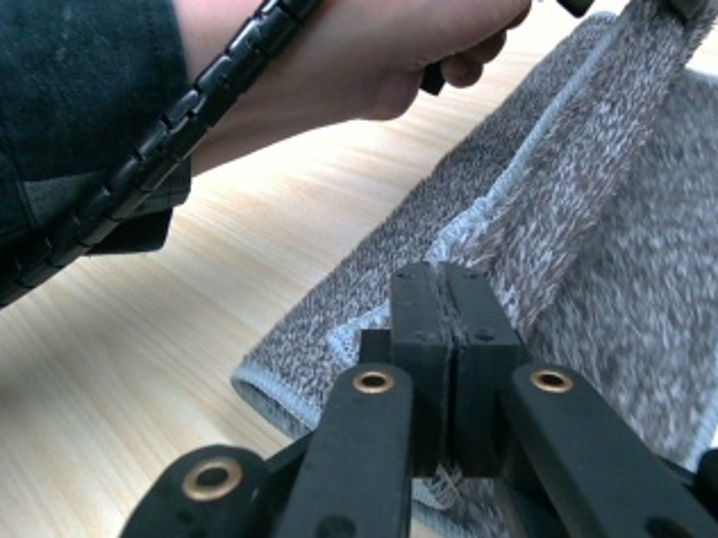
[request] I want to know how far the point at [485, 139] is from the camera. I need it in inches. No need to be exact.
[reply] 10 inches
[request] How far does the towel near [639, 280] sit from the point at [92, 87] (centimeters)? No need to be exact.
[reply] 19 centimeters
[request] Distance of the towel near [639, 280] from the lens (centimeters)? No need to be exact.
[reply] 18 centimeters
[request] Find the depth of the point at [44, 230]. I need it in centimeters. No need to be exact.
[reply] 14 centimeters
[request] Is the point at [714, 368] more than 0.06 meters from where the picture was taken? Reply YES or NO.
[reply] YES
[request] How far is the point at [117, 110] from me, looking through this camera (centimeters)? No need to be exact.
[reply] 13 centimeters
